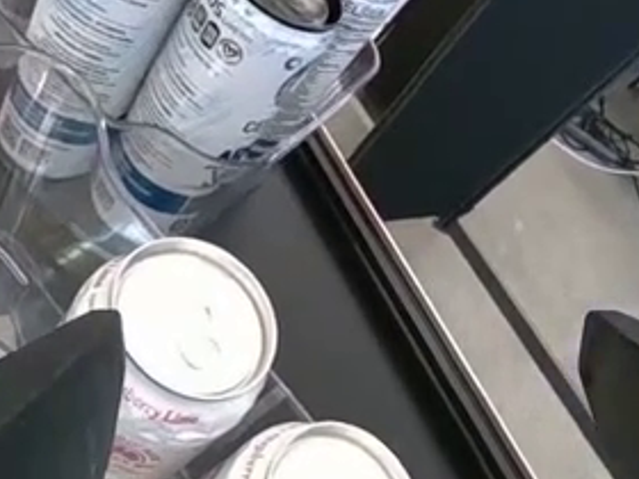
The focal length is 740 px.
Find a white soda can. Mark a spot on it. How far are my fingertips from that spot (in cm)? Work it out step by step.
Where the fingertips would meet: pixel (354, 344), depth ≈ 10.9 cm
White soda can: pixel (183, 293), depth ≈ 22.5 cm
Forward = object depth − fingertip depth = 22.5 − 10.9 = 11.6 cm
Right of the fingertips ≈ -4.0 cm
Down from the fingertips ≈ 0.4 cm
Straight-line distance = √(forward² + right² + down²) = √(11.6² + (-4.0)² + 0.4²) = 12.3 cm
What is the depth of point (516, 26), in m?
1.29
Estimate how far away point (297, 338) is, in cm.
40.9
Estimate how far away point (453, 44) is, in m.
1.28
